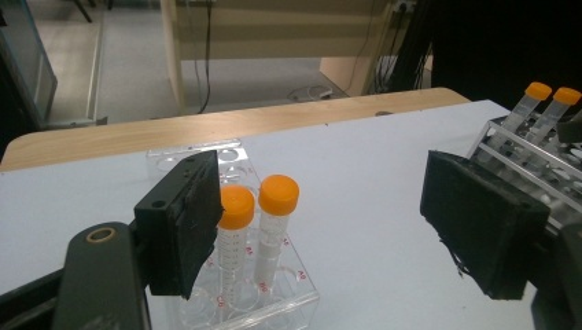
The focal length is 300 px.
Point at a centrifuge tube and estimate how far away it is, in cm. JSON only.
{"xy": [236, 197], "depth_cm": 14.7}
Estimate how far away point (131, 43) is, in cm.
243.0
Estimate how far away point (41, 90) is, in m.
1.381
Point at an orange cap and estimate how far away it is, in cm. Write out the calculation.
Position in the image: (279, 189)
Endpoints: (276, 215), (281, 175)
Apparent span = √((281 − 276)² + (215 − 175)²) = 40 px
Actual span ≈ 2.1 cm
Distance from the camera = focal length × actual span ÷ apparent span = 300 × 2.1 ÷ 40 = 15.8 cm
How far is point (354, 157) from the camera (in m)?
0.394
